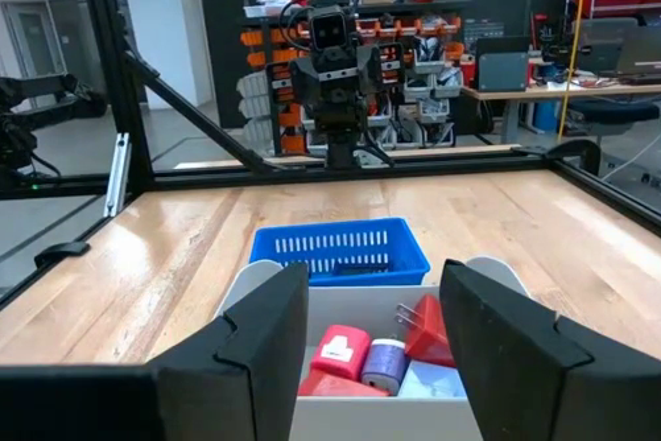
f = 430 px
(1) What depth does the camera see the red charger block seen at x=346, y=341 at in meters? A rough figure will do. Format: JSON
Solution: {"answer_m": 0.30}
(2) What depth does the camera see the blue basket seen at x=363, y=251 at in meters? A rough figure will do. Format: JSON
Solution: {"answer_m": 0.44}
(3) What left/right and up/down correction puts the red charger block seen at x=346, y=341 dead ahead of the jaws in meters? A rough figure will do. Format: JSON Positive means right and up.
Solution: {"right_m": 0.00, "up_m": -0.14}
